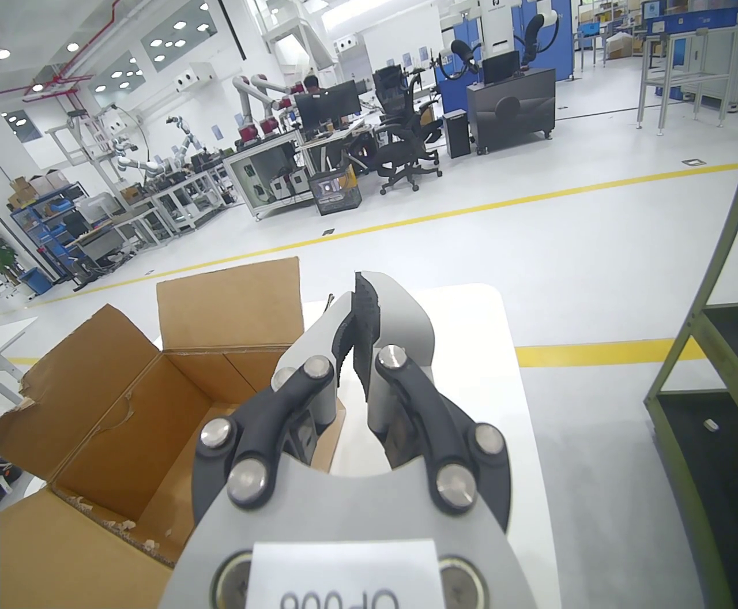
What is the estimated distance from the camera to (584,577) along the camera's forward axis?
59.0 centimetres

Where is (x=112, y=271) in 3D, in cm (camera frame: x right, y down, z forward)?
(-380.1, -40.9, 423.1)

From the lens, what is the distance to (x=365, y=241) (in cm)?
234.5

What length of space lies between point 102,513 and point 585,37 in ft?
24.737

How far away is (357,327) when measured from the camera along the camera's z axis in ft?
0.395

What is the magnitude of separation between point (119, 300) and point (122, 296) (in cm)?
7.1

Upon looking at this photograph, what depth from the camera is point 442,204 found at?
8.022ft

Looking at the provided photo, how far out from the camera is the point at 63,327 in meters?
3.028

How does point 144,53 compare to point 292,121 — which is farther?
point 144,53

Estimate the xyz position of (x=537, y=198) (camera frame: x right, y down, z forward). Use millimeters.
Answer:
(1394, -761, 2024)

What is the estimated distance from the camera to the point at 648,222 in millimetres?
1439

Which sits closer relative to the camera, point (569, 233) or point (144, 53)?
point (569, 233)

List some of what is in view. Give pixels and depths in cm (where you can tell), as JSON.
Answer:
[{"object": "cardboard box", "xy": [116, 403], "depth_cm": 41.4}, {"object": "dark green metal rack", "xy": [693, 368]}]

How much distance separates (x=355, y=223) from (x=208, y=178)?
347.8cm

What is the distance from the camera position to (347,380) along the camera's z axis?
0.506 m

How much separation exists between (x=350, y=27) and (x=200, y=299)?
6084 millimetres

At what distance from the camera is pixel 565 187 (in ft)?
6.612

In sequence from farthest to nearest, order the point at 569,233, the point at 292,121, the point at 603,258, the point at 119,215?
the point at 119,215 → the point at 292,121 → the point at 569,233 → the point at 603,258
